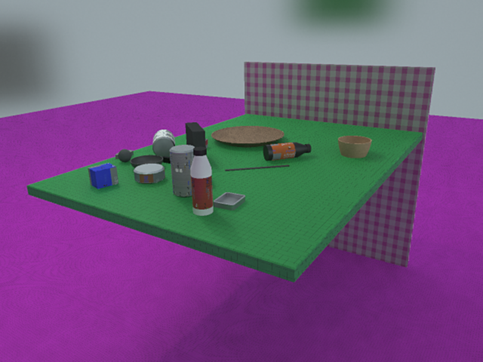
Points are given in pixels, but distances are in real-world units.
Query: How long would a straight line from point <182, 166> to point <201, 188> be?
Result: About 0.121 m.
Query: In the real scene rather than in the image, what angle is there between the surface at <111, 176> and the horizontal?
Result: About 90 degrees.
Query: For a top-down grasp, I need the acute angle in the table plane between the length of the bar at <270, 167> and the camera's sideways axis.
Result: About 10 degrees.
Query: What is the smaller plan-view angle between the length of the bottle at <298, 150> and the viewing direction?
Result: About 72 degrees.
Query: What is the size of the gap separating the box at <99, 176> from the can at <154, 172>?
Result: About 0.044 m.
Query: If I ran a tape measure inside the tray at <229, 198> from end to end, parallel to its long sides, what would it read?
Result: About 0.061 m.
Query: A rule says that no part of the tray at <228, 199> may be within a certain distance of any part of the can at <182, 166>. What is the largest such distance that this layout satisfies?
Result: About 0.075 m.
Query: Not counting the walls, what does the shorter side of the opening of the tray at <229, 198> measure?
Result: About 0.049 m.
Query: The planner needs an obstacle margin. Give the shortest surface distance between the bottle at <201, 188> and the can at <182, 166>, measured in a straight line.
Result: About 0.071 m.
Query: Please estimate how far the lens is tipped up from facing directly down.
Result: About 70 degrees.
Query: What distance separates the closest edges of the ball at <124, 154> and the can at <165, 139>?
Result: About 0.069 m.
